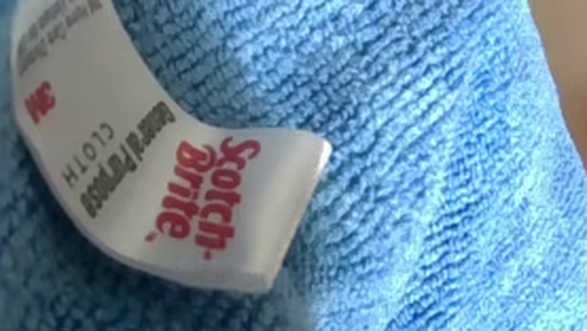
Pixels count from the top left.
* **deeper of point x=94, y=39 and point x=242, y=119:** point x=242, y=119
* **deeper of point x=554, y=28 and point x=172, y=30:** point x=554, y=28
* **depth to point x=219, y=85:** 3.9 in
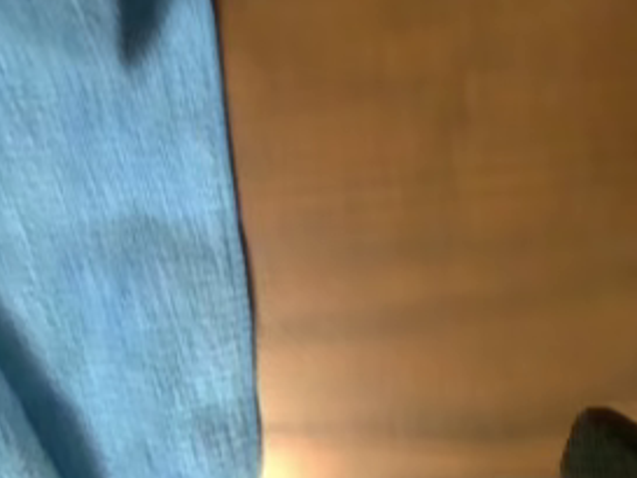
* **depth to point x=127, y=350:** 8.0 in
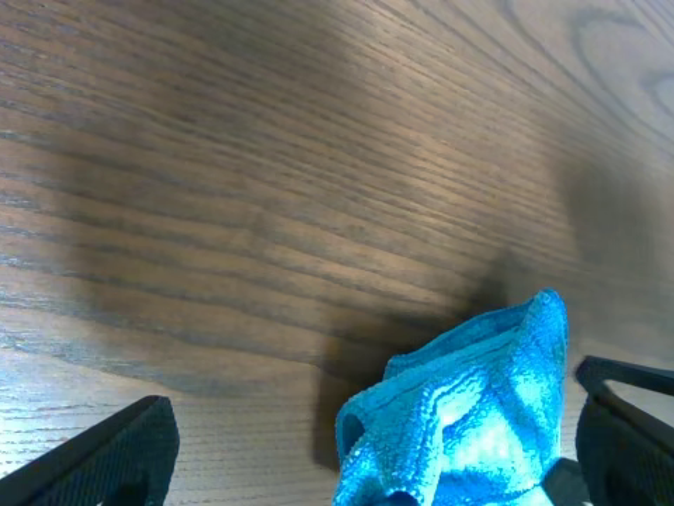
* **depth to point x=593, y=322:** 12.6 in
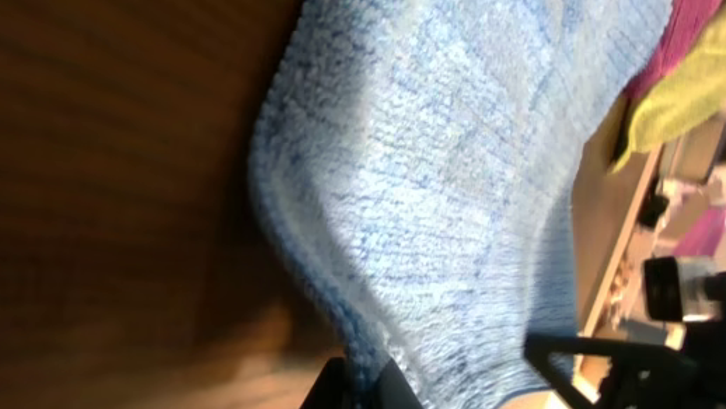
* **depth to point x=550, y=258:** 11.1 in
